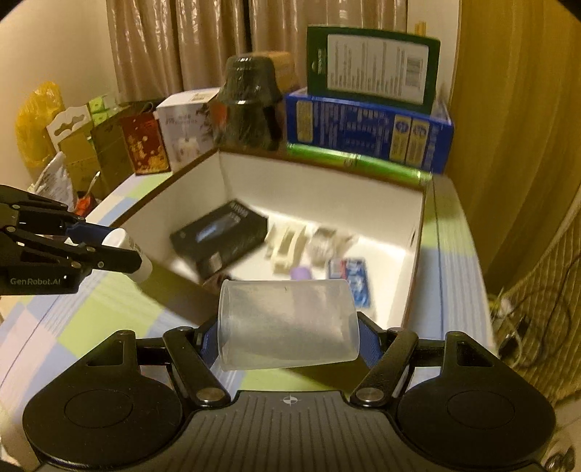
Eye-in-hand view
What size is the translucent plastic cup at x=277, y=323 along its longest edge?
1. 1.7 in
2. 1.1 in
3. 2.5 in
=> 3
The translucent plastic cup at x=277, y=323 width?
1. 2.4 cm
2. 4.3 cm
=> 2
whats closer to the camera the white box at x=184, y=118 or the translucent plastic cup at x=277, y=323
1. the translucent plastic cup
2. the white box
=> 1
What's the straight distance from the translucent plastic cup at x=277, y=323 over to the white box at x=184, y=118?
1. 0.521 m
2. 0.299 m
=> 1
